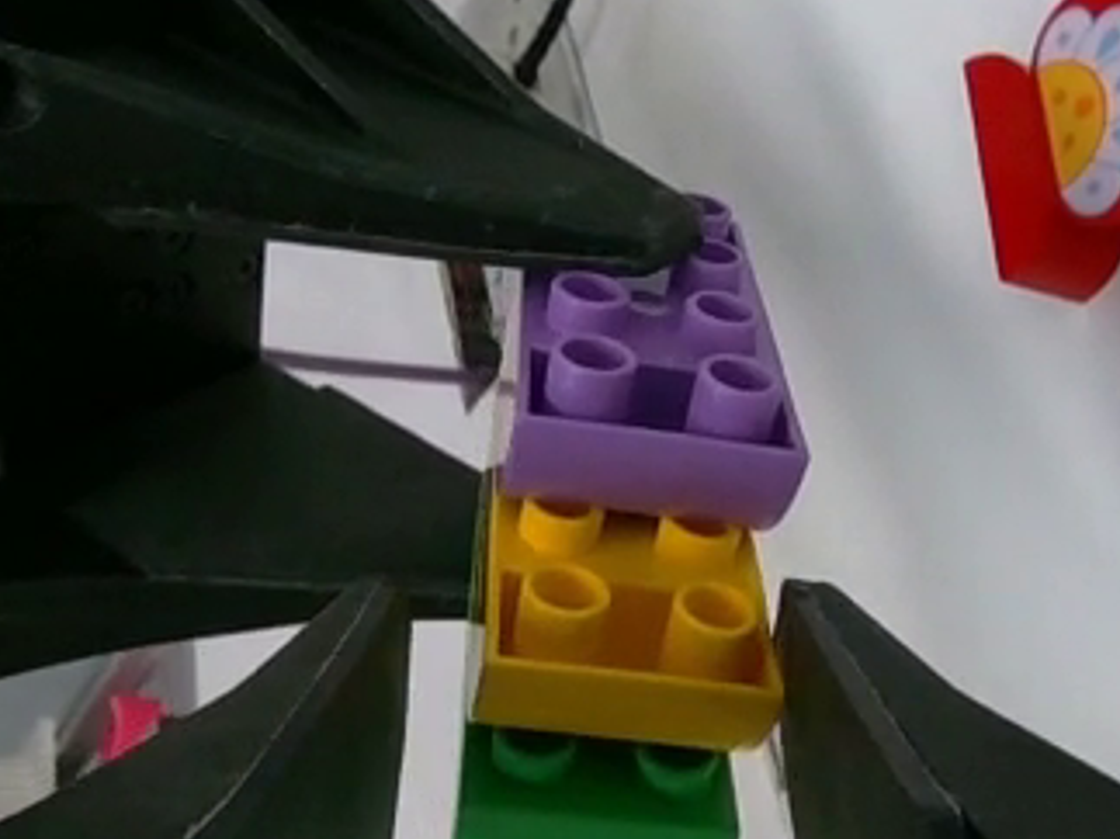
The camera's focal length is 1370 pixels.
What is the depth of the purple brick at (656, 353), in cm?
15.5
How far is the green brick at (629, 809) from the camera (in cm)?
15.1
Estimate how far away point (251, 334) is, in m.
0.230
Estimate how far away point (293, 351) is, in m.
0.828
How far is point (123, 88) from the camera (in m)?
0.148
